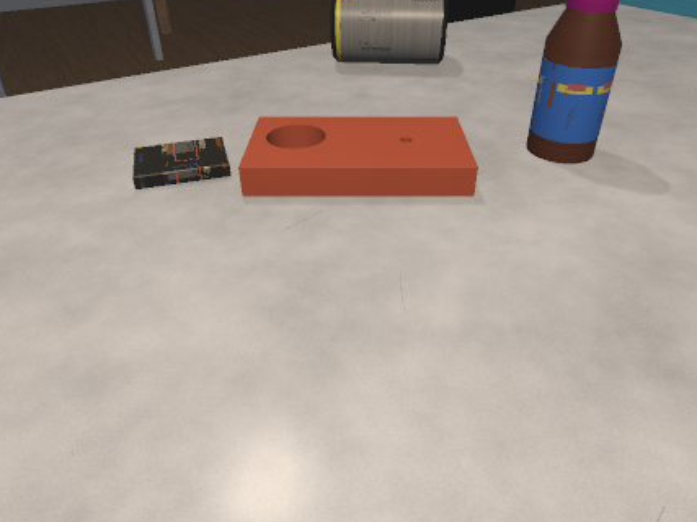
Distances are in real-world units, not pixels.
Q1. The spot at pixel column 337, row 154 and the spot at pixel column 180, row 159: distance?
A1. 10.3 cm

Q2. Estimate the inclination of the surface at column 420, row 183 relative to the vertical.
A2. 0 degrees

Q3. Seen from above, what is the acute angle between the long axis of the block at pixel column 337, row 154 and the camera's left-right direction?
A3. 1 degree

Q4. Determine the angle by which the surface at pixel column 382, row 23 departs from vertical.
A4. 14 degrees

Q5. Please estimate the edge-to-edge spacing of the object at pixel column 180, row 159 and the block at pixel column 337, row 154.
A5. 1.2 cm

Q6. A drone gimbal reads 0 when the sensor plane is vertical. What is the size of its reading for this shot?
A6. 37 degrees

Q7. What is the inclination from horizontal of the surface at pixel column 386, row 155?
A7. 0 degrees

